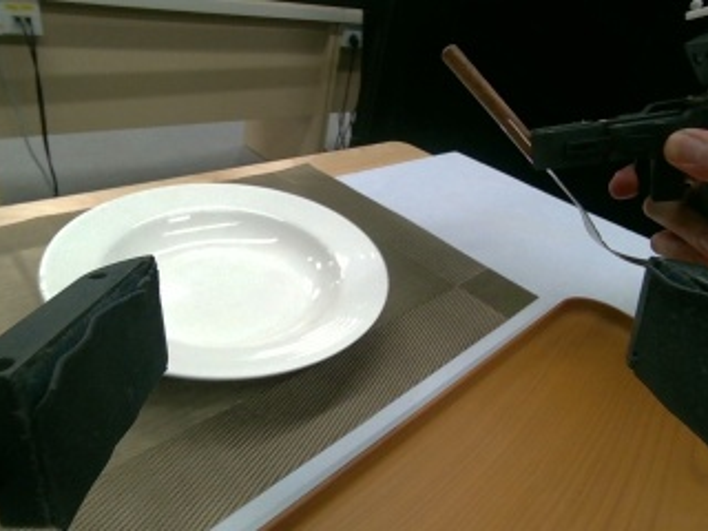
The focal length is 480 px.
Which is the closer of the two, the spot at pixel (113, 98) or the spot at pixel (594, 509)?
spot at pixel (594, 509)
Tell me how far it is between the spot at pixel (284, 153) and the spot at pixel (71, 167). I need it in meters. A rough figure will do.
0.9
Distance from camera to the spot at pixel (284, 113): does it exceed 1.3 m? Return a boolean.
true
